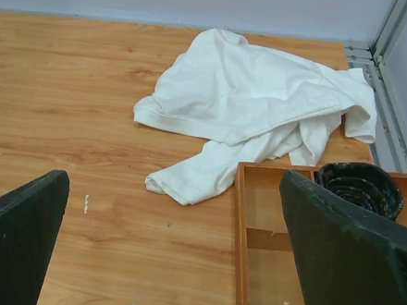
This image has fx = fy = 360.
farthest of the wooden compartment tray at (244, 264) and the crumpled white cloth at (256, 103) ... the crumpled white cloth
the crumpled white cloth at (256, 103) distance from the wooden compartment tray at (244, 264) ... 9.2in
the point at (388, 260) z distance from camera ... 3.0in
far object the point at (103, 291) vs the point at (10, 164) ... the point at (10, 164)
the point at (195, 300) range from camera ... 15.2in
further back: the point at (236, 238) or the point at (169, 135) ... the point at (169, 135)
